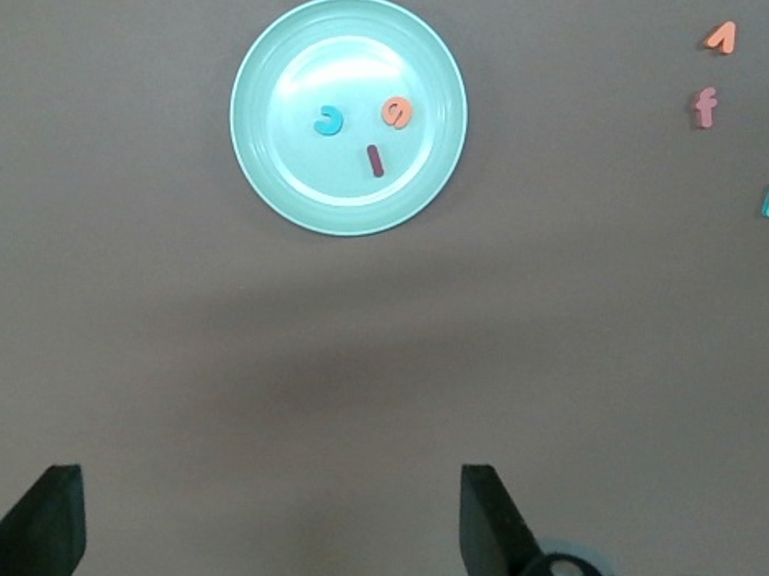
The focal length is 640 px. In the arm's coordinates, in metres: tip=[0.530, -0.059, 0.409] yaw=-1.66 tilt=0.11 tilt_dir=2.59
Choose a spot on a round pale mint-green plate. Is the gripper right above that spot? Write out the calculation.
Round pale mint-green plate: at (344, 53)
Where the gripper would land: (325, 223)
Error right in the picture ≈ 0.018 m
Error up in the picture ≈ 0.144 m
Picture right, in the arm's axes = (cos(yaw), sin(yaw)) = (cos(-1.66), sin(-1.66)) = (-0.089, -0.996)
Picture up, in the arm's axes = (-sin(yaw), cos(yaw)) = (0.996, -0.089)
Move = error right × picture right + error up × picture up = 0.018 × (-0.089, -0.996) + 0.144 × (0.996, -0.089) = (0.142, -0.031) m
Target = tip + move = (0.530, -0.059) + (0.142, -0.031) = (0.672, -0.090) m
Length of the move = √(0.142² + (-0.031)²) = 0.145 m
Lined up (within 0.02 m)? 0.145 ≥ 0.02, so no
